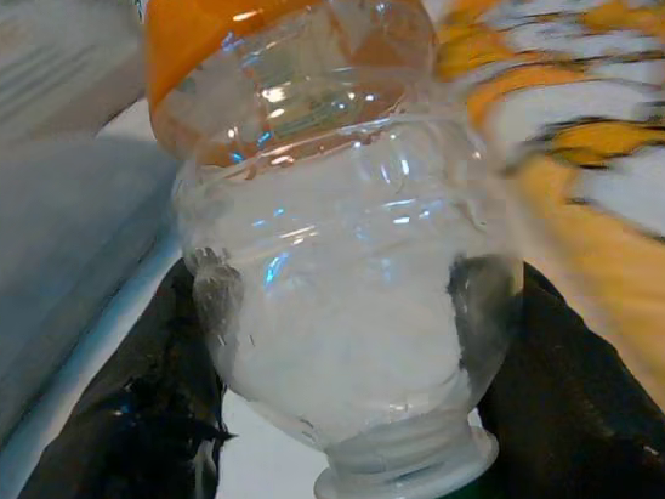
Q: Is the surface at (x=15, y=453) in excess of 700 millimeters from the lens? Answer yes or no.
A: No.
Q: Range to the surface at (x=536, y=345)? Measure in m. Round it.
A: 0.07 meters.
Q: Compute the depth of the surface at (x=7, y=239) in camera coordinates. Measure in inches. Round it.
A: 15 inches.
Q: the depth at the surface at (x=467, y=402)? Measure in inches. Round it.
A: 3 inches.
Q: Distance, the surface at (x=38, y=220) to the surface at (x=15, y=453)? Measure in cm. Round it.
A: 18 centimeters.
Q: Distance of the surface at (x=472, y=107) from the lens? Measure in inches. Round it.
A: 19 inches.
